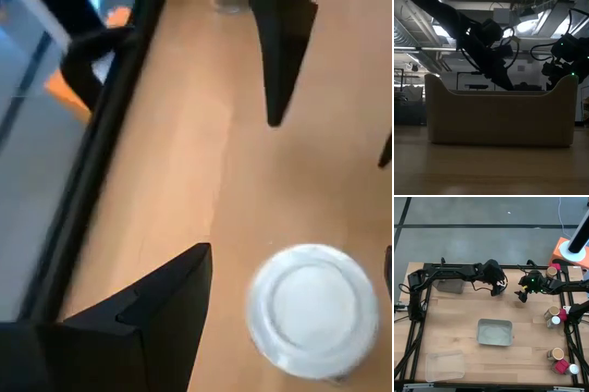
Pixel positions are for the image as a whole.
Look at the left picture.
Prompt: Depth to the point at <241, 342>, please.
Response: 21.4 cm

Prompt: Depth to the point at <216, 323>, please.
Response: 22.5 cm

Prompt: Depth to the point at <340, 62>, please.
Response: 27.5 cm

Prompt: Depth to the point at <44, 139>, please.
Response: 168.0 cm

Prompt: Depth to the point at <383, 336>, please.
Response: 18.7 cm

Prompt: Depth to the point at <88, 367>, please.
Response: 4.9 cm

